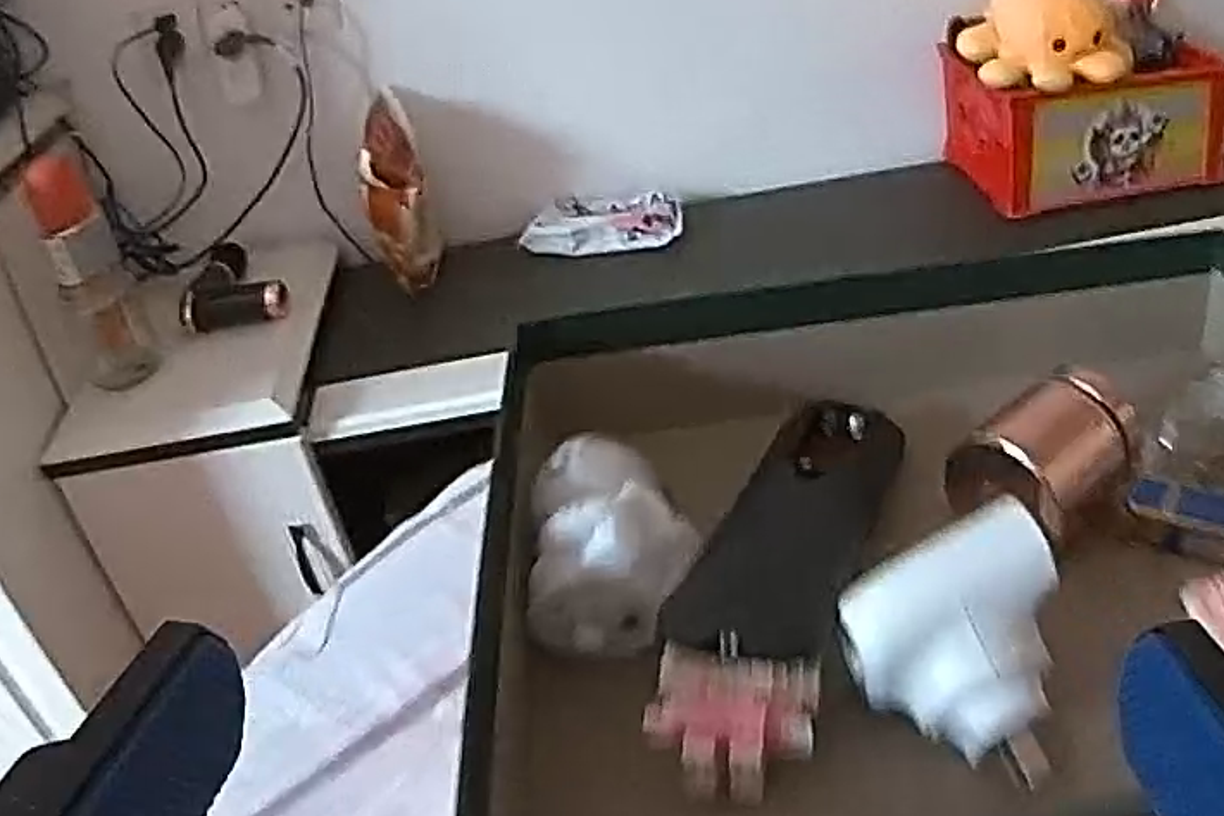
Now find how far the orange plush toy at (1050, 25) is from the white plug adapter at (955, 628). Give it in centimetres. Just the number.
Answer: 102
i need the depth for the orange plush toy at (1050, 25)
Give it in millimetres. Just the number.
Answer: 1115
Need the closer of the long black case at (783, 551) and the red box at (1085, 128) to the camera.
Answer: long black case
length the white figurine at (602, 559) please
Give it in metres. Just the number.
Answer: 0.07
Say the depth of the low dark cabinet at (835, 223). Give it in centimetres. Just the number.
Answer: 125
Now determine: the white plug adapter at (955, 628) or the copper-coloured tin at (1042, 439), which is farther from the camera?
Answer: copper-coloured tin
